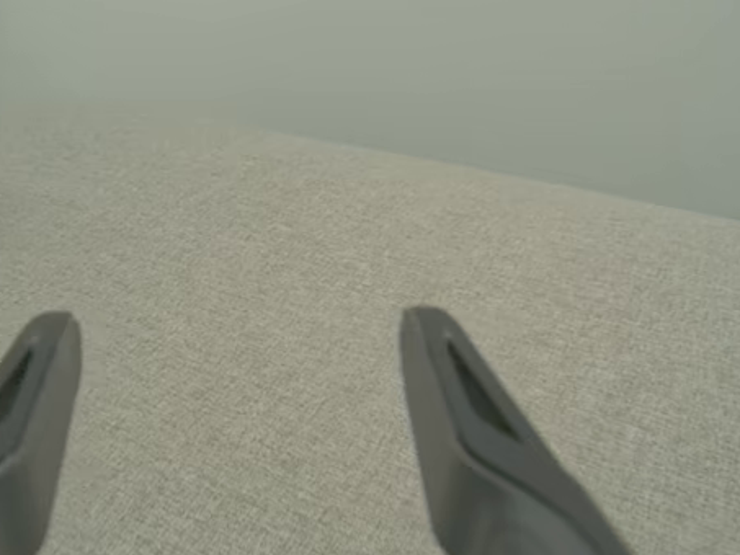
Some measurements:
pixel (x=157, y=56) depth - 893 mm
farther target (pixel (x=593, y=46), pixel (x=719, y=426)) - pixel (x=593, y=46)
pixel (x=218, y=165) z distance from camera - 483 mm
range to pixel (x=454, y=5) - 728 mm
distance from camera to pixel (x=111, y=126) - 549 mm
